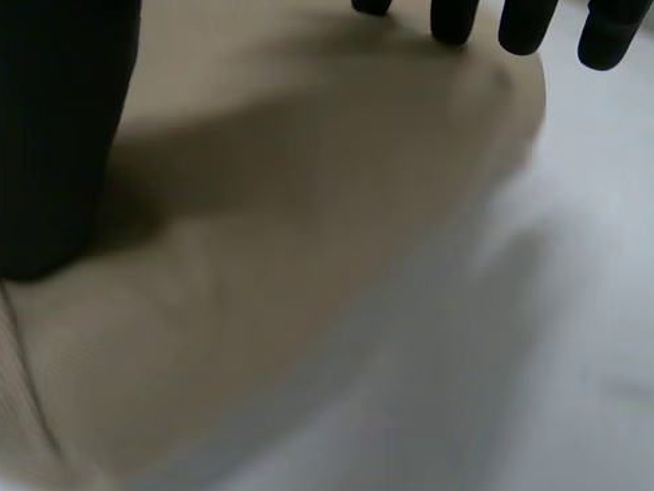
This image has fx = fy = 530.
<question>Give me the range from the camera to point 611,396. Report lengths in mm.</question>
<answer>Around 262 mm</answer>
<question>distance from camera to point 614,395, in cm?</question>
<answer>Around 26.2 cm</answer>
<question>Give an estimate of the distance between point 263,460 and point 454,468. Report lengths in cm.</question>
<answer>Around 8.6 cm</answer>
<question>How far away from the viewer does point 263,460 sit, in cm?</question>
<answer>Around 23.5 cm</answer>
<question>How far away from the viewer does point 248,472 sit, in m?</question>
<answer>Around 0.232 m</answer>
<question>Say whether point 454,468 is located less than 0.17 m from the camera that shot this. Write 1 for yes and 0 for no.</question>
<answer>0</answer>
